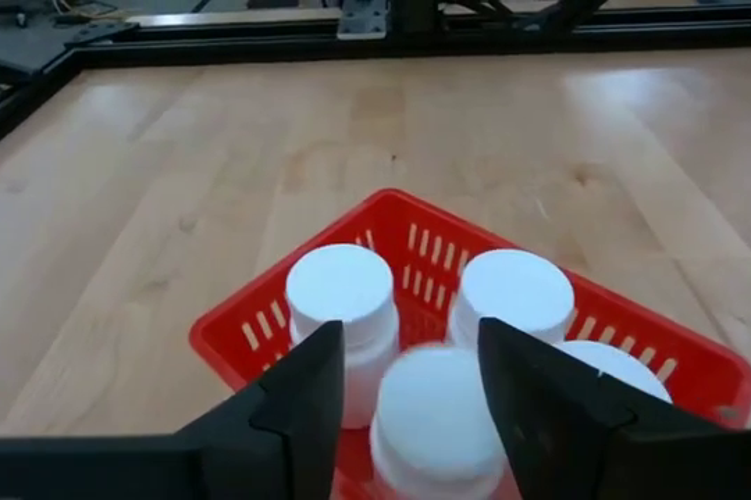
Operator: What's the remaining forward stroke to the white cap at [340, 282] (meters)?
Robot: 0.042m
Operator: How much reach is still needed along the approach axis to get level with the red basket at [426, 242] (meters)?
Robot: 0.102m
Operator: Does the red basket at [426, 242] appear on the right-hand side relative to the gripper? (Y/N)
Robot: Y
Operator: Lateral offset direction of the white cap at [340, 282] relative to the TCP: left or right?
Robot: left
